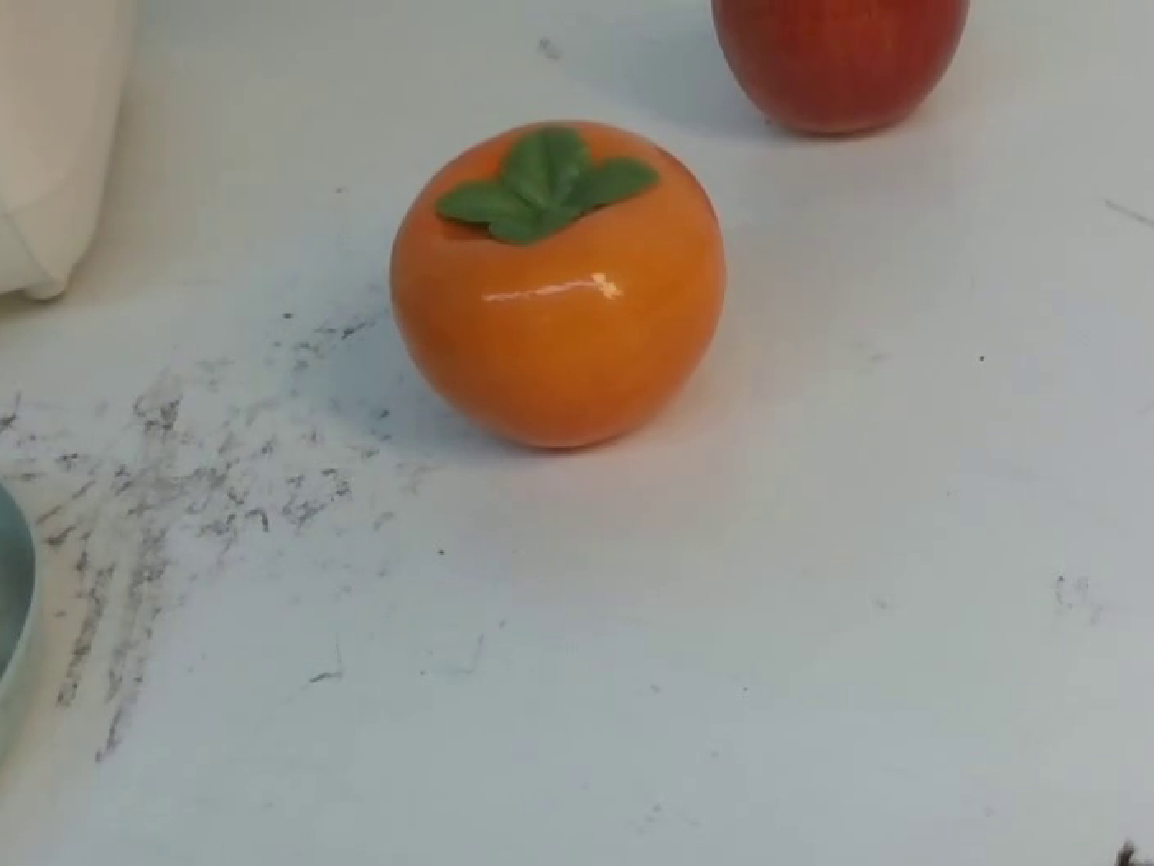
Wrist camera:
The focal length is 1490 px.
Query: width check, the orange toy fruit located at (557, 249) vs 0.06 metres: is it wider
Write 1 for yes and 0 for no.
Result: 1
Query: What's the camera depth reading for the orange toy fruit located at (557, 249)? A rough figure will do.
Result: 0.34 metres
